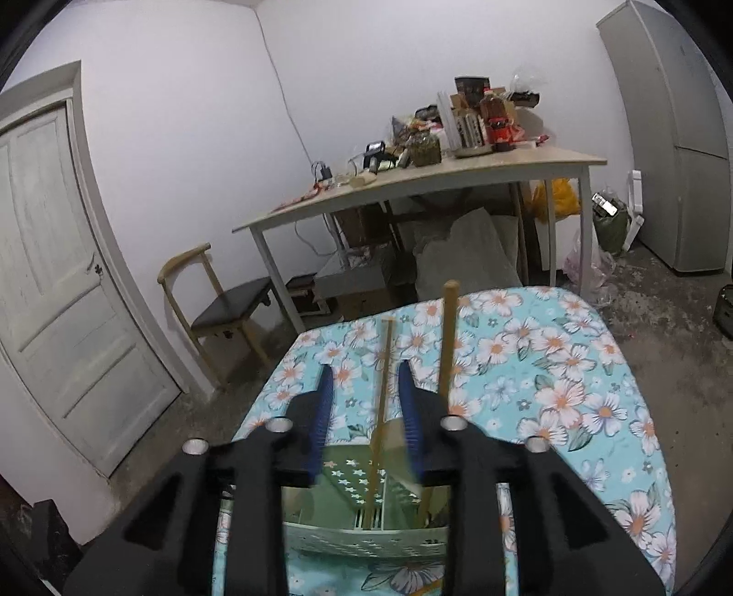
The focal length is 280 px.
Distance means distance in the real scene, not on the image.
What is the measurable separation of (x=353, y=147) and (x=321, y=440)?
2.194 metres

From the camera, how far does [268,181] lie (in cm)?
175.8

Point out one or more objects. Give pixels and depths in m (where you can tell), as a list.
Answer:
- white door [60, 284]
- holder [367, 537]: 0.123 m
- chopstick [383, 390]

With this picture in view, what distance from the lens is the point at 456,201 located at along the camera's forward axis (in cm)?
152.3

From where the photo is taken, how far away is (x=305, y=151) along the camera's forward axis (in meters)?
2.079

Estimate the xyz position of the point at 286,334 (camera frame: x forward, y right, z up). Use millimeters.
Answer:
(1671, -469, -189)

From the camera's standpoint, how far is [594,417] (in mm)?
223

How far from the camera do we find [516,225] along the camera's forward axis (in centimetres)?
111.7

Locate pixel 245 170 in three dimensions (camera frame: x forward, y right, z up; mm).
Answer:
(1580, -770, 861)

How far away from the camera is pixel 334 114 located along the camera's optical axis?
5.910 ft

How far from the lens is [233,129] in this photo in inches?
57.59

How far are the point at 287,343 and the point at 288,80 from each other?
208.3 centimetres

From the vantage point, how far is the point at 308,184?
2117 mm

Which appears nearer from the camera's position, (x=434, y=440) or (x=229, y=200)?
(x=434, y=440)

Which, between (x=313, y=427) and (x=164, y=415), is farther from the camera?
(x=164, y=415)

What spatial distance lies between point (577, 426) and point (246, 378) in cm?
146.9

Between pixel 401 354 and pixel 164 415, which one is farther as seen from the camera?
pixel 164 415

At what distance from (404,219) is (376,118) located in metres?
0.804
